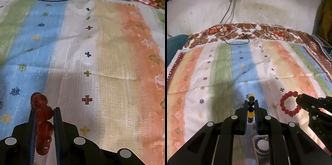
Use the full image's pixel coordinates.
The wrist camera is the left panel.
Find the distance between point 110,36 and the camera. Point 110,36 sits about 39.7 cm away.
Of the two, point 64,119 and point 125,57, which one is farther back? Point 125,57 is farther.
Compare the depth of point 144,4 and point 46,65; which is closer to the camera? Closer: point 46,65
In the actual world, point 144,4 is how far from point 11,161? They're about 72.0 cm apart.
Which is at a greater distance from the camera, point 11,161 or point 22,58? I'd go with point 22,58.
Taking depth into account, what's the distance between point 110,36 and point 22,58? roughly 24.5 cm
